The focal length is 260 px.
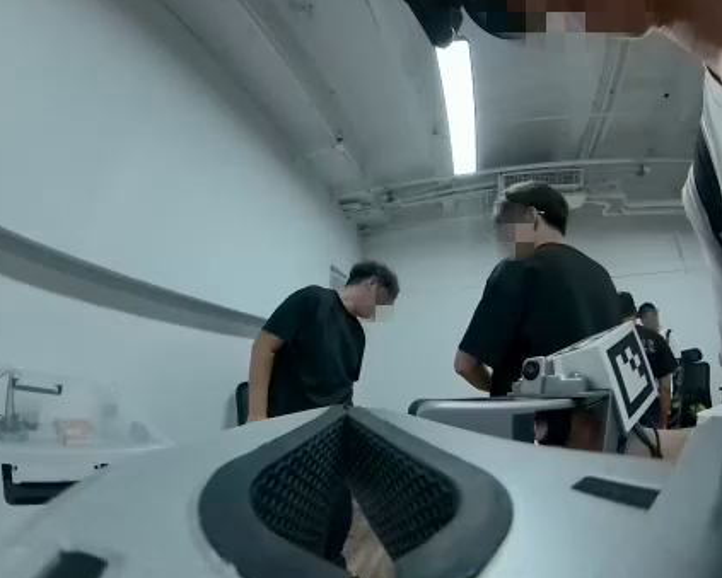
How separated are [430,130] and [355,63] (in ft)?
2.946

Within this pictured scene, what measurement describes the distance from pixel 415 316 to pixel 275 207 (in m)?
2.031

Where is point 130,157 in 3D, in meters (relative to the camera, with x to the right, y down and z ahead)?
(-1.113, -0.642, 0.899)

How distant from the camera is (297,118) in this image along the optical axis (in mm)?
1935

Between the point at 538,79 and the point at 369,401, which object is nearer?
the point at 538,79

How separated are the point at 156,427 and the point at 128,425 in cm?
15.9

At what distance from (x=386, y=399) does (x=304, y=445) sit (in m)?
3.114

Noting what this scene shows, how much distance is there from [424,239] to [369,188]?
3.357 ft

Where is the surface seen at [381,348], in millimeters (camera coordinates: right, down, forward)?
(254, 733, 3135)

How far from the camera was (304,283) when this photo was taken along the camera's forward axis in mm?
2278

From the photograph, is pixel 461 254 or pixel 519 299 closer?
pixel 519 299

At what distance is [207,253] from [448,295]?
2.595 metres

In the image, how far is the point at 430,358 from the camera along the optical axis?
9.505 feet

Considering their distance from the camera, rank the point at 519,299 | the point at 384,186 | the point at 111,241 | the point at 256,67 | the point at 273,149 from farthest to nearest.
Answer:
the point at 384,186 > the point at 273,149 > the point at 256,67 > the point at 111,241 > the point at 519,299

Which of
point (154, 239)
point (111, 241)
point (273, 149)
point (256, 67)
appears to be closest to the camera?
point (111, 241)

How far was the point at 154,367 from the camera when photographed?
43.84 inches

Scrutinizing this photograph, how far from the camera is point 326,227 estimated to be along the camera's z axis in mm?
2726

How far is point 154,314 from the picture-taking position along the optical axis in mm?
1146

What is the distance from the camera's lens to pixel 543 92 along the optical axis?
1.627 meters

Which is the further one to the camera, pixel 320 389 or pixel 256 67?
pixel 256 67

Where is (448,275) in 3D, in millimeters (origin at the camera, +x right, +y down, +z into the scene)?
(1070, -165, 3117)

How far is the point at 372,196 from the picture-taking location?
2.934 m

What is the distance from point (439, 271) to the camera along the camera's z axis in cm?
316.3
